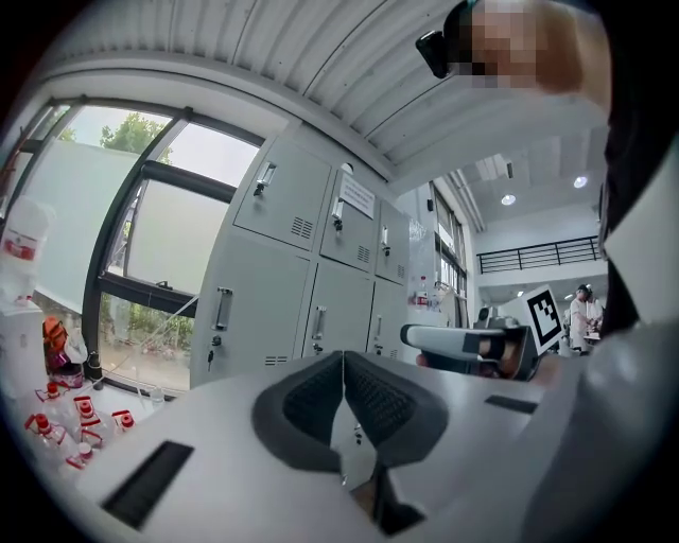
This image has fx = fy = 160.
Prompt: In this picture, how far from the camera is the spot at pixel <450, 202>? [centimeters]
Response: From the lens, the spot at pixel <450, 202> is about 409.8 cm away.

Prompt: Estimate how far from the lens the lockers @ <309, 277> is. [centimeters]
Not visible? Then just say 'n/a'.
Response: The distance from the camera to the lockers @ <309, 277> comes out to 52.5 cm.

